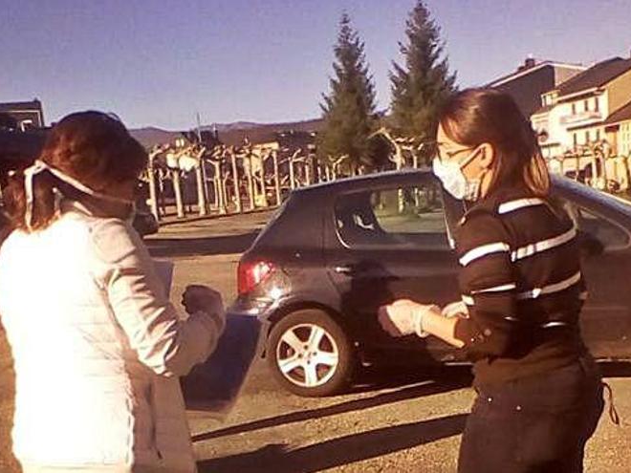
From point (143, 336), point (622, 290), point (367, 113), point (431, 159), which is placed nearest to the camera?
point (143, 336)

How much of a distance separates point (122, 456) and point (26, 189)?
2.38 ft

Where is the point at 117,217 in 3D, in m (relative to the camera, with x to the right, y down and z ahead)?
(-0.51, -0.05, 2.33)

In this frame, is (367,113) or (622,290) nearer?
(622,290)

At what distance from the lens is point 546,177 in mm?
2522

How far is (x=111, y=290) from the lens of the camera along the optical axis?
7.42 ft

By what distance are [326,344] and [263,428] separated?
880 mm

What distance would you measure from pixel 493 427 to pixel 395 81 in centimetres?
5951

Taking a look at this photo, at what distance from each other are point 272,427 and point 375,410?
0.76 m

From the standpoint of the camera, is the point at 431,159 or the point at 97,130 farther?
the point at 431,159

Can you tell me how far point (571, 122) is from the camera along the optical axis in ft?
254

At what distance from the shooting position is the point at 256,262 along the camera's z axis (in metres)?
6.90

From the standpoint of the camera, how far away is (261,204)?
65.0 m

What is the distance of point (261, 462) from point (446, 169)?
3.35 meters

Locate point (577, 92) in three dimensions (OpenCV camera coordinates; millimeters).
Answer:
(22222, -12224, 76309)

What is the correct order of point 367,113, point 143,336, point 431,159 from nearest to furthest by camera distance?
point 143,336 → point 431,159 → point 367,113

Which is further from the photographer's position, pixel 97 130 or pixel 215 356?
pixel 215 356

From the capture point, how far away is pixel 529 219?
2431 mm

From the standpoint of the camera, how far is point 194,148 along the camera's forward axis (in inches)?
2271

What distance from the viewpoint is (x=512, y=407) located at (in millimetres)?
2517

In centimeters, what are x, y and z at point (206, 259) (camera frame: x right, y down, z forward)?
(-251, 53, 2092)

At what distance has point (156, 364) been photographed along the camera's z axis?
2.29 meters

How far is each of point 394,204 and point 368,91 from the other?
55.2 m
